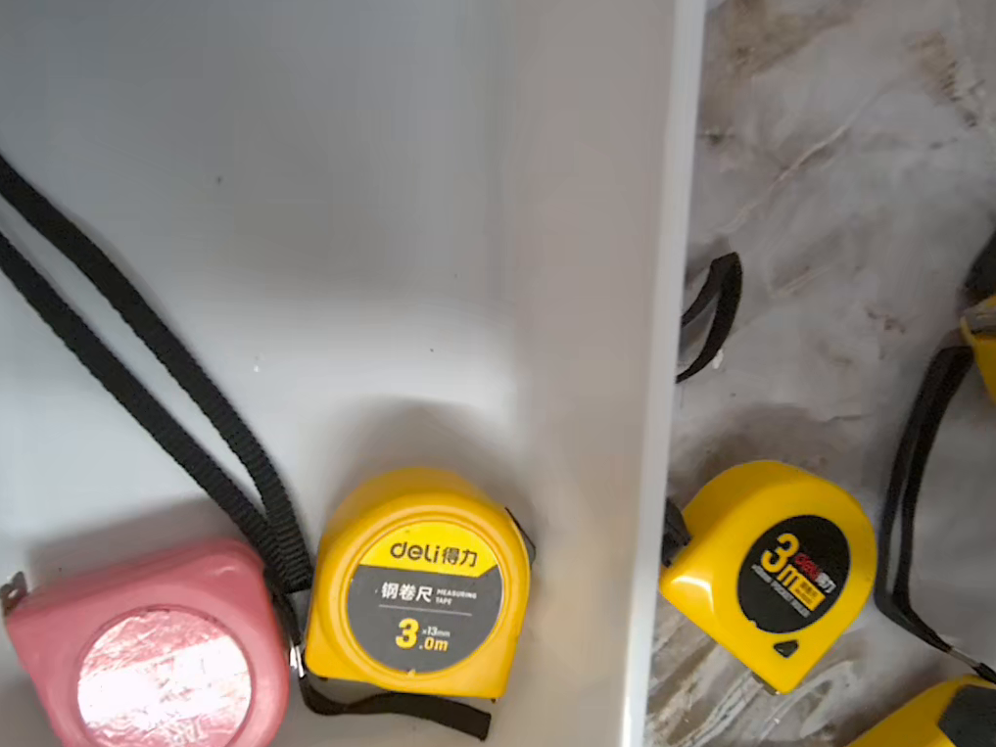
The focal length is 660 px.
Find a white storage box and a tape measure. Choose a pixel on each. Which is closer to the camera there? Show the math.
White storage box: pixel (339, 81), depth ≈ 16.1 cm
Tape measure: pixel (770, 546), depth ≈ 18.6 cm
Compare the depths: 16.1 < 18.6
Closer to the camera: white storage box
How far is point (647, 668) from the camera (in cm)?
14.1
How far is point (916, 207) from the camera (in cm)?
20.1
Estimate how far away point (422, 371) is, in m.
0.181
